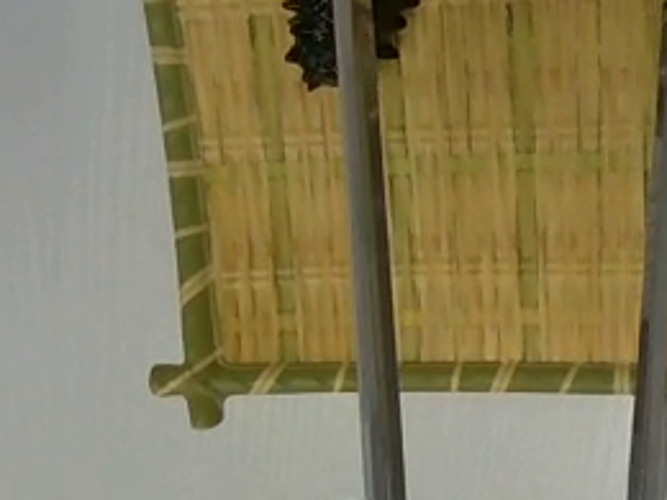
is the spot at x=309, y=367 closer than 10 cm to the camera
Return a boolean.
false
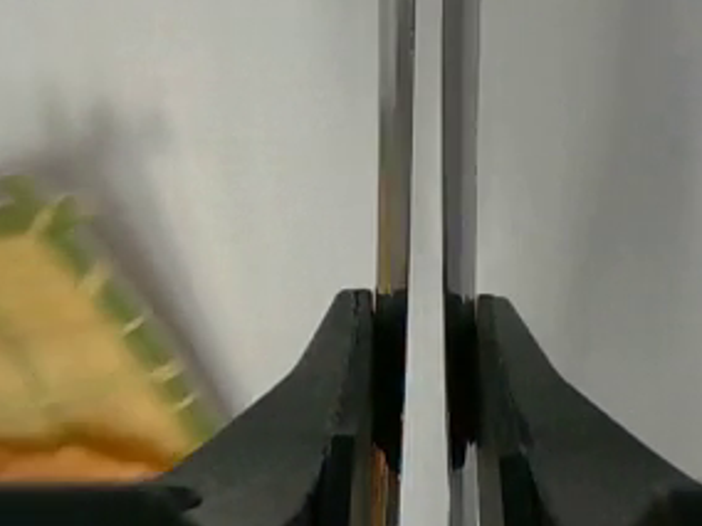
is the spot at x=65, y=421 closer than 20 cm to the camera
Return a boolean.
false
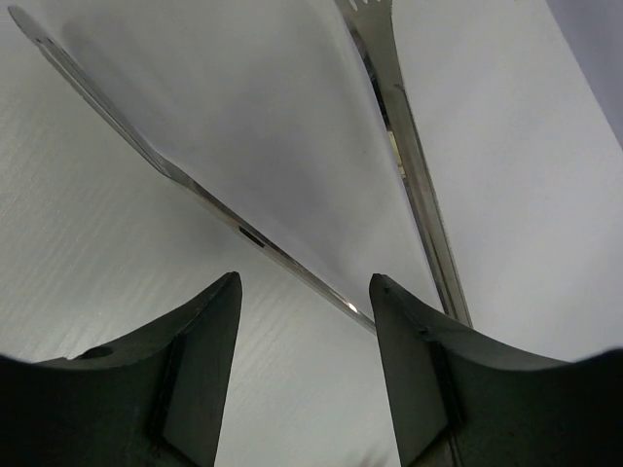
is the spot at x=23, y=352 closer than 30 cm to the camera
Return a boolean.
true
